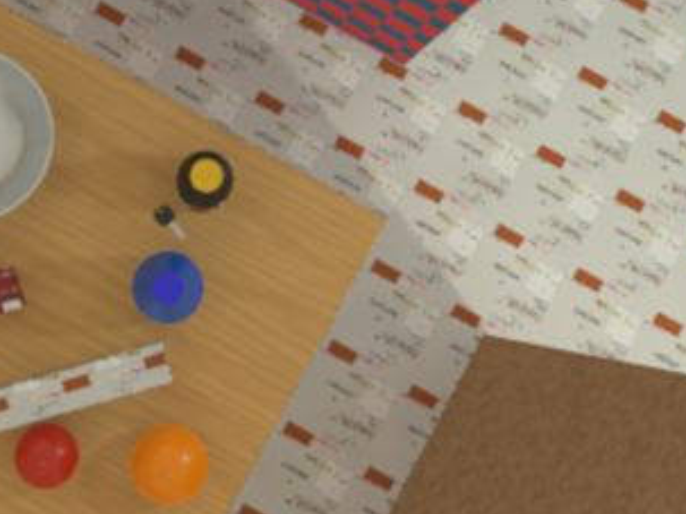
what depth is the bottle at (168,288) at 99.0 centimeters
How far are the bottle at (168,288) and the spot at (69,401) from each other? 20.1 centimeters
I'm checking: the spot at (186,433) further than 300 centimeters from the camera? nope
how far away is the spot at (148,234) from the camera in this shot 116.0 centimeters
